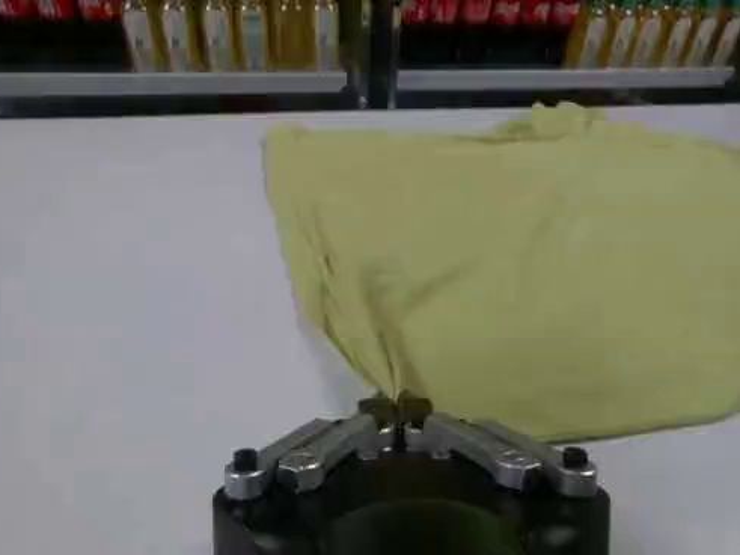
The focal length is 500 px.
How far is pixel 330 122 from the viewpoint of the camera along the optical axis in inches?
22.44

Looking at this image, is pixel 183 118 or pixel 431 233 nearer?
pixel 431 233

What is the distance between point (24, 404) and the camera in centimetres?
22.0

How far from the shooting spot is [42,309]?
0.901 ft

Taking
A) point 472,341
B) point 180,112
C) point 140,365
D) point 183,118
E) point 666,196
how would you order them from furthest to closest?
point 180,112 → point 183,118 → point 666,196 → point 472,341 → point 140,365

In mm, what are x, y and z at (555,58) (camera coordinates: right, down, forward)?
(433, -513, 1169)

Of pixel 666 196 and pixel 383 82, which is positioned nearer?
pixel 666 196

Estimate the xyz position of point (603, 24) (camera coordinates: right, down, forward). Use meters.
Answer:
(0.530, -0.572, 1.133)

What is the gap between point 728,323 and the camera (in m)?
0.296

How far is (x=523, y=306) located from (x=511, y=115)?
0.405 meters

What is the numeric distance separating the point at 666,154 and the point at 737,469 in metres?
0.407

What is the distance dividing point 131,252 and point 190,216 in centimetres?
5.7

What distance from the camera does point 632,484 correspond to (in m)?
0.206

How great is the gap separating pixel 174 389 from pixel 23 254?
0.570ft

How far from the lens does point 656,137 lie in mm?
564

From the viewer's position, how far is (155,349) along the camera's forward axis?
0.836 ft

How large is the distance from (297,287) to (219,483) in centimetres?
13.3

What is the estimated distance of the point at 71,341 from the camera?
255mm

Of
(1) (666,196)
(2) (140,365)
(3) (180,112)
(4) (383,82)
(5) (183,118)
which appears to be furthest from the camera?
(3) (180,112)

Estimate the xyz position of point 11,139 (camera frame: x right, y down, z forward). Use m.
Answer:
(-0.351, -0.135, 0.480)

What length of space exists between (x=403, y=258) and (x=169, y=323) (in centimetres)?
15.2

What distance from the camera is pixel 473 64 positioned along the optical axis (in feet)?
3.695

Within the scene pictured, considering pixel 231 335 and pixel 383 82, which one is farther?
pixel 383 82
